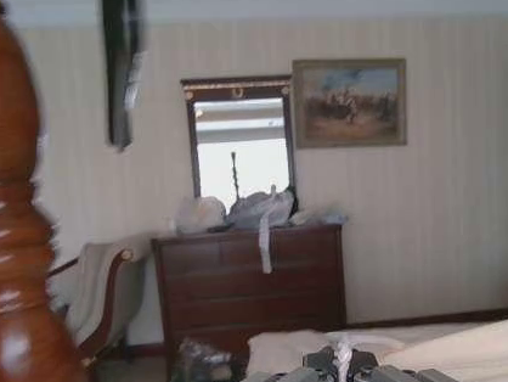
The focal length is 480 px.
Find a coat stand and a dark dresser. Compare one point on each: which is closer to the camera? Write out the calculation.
Coat stand: pixel (4, 246), depth: about 37.3 cm
Dark dresser: pixel (248, 287), depth: about 301.5 cm
Compare the depths: 37.3 < 301.5
Closer: coat stand
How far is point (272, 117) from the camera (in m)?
3.36
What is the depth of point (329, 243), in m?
3.05
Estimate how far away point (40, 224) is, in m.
0.40
